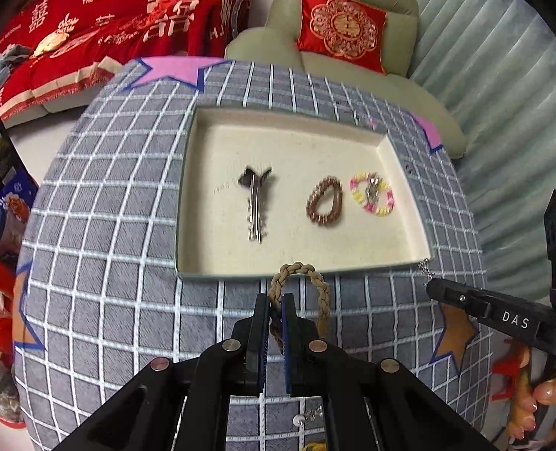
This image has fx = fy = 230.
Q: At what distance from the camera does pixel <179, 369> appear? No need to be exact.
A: Around 6 cm.
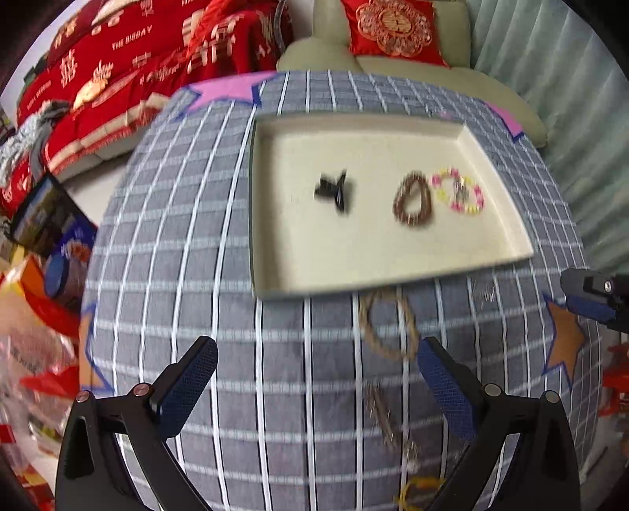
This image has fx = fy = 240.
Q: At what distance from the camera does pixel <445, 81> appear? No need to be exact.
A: Around 57 cm.
